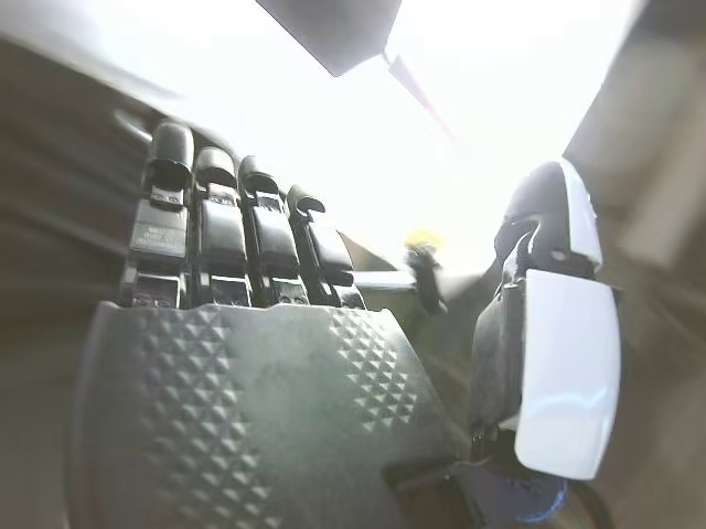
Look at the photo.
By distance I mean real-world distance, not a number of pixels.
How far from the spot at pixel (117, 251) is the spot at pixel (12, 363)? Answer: 23.7 cm.
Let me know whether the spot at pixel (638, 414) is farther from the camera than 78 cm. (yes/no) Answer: Yes.
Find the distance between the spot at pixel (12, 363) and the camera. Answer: 40.3 cm.
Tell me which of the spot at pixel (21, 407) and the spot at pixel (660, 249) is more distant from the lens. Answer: The spot at pixel (660, 249).
